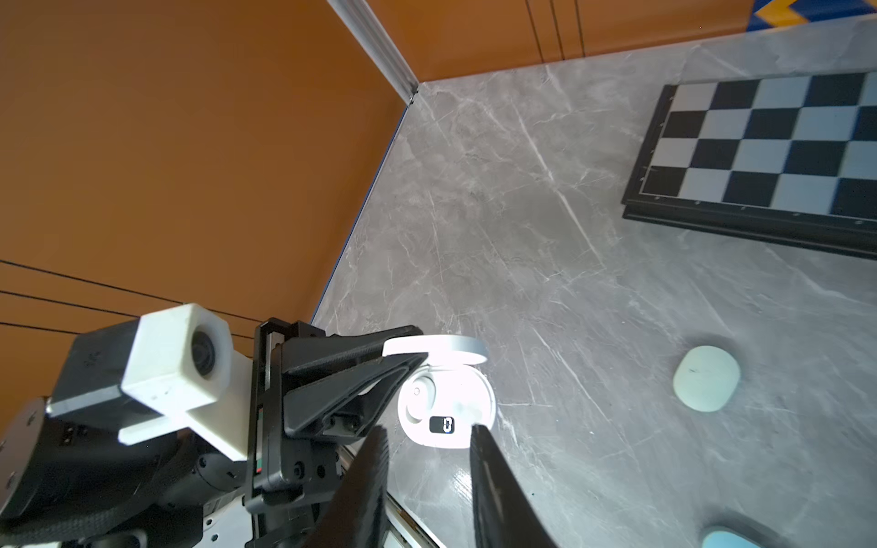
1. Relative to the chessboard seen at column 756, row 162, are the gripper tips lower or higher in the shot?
lower
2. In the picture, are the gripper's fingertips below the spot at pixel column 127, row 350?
yes
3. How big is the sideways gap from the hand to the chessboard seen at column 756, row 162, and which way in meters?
0.336 m right
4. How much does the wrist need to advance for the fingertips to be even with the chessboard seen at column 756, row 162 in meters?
0.256 m
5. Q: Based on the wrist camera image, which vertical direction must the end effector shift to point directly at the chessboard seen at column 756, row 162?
up
